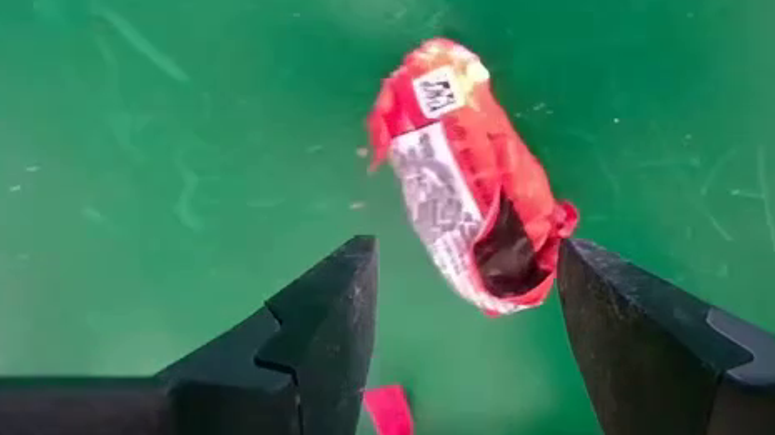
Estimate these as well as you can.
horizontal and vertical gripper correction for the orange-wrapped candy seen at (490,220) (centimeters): 0.2 right, then 0.6 up
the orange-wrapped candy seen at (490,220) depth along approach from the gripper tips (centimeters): 1.0
